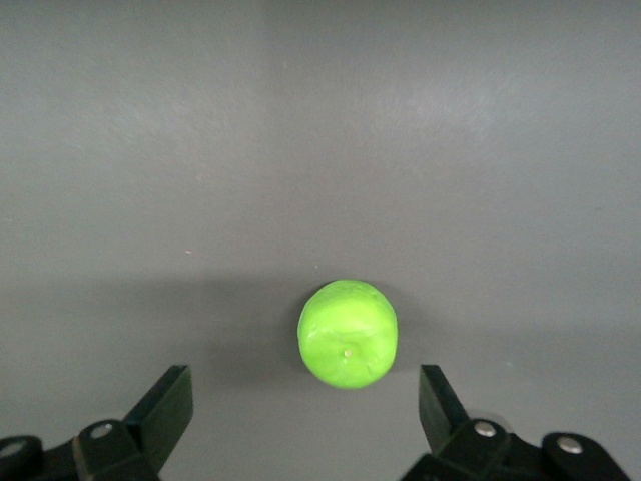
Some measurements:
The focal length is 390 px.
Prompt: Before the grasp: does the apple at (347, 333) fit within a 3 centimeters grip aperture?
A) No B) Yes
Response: A)

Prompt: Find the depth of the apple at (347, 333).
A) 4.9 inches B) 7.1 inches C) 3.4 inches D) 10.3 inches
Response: D)

